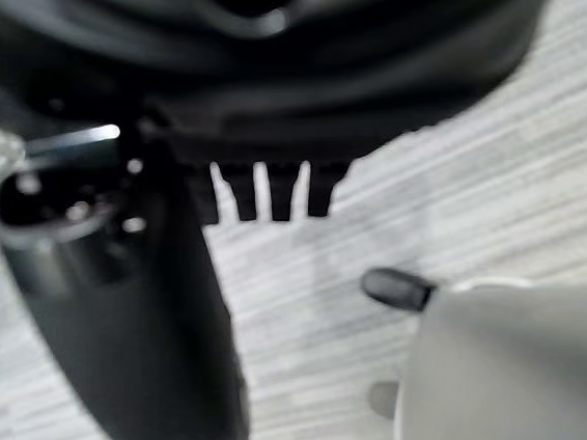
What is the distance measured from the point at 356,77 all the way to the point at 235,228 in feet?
2.21

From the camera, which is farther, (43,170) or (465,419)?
(465,419)

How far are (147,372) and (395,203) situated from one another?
1.961 ft

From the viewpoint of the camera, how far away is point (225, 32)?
0.05 m

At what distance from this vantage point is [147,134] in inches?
2.63

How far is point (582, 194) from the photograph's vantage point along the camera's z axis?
1.789 ft

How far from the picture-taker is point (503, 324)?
18.2 cm

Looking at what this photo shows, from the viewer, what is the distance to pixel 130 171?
0.06m

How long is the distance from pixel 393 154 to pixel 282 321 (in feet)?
1.35

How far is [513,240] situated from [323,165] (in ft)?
1.88

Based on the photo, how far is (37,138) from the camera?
60 mm

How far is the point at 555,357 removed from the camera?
0.14 m

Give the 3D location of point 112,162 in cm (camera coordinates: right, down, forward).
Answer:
(-3.7, -1.2, 6.3)

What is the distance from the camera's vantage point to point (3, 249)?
55mm

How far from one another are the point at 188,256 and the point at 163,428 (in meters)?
0.04

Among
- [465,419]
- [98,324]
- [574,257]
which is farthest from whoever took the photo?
[574,257]

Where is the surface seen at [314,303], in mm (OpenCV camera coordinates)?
(43, 173, 649)

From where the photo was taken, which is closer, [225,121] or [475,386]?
[225,121]

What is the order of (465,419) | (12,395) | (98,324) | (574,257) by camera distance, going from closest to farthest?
(98,324) → (465,419) → (574,257) → (12,395)

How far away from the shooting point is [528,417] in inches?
4.88

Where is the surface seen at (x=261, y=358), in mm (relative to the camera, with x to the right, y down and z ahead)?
(-70, 303, 682)

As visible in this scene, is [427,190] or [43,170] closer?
[43,170]

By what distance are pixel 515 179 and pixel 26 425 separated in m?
1.45
